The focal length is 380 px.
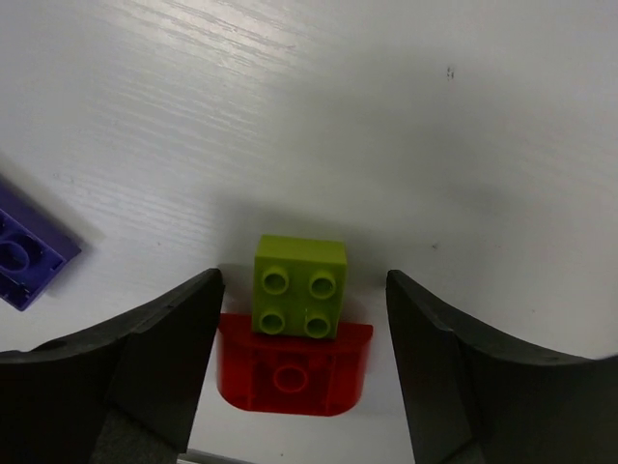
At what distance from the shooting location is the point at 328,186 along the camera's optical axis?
0.137m

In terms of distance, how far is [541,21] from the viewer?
0.390ft

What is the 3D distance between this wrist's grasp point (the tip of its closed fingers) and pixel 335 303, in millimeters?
22

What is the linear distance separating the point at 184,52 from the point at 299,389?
12.3 cm

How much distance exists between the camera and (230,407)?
0.175 metres

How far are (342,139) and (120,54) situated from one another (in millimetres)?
77

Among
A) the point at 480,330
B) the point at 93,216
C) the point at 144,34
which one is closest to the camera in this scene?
the point at 480,330

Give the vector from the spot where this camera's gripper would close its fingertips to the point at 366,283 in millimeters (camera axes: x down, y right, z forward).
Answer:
(3, 25, 3)

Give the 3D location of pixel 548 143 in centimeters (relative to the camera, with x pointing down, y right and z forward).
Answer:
(-3.0, 8.2, 13.2)

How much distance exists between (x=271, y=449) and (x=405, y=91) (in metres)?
0.172

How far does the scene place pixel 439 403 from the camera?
0.259 ft

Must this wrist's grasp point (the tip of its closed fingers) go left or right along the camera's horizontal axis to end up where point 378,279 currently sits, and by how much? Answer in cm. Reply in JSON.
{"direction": "right", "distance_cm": 3.0}

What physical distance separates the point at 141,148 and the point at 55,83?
3.3cm

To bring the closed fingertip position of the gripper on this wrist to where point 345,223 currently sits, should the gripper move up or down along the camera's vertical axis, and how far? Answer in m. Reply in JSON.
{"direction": "up", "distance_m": 0.021}

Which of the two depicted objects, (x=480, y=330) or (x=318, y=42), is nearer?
(x=480, y=330)

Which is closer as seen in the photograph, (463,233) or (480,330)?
(480,330)

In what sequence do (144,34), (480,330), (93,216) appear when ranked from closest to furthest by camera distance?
(480,330), (144,34), (93,216)

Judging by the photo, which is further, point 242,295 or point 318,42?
point 242,295

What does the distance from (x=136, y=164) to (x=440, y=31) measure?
0.368 ft

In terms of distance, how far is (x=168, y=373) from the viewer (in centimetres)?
9.5

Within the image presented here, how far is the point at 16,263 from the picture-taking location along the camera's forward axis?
0.139 m

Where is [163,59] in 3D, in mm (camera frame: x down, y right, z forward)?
(-55, -50, 122)

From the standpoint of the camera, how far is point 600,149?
13.3 cm

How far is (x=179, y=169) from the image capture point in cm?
13.5

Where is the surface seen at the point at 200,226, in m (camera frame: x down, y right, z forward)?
(-0.001, -0.044, 0.143)

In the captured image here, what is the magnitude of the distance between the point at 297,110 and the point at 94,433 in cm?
10.3

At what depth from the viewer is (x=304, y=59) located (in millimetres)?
122
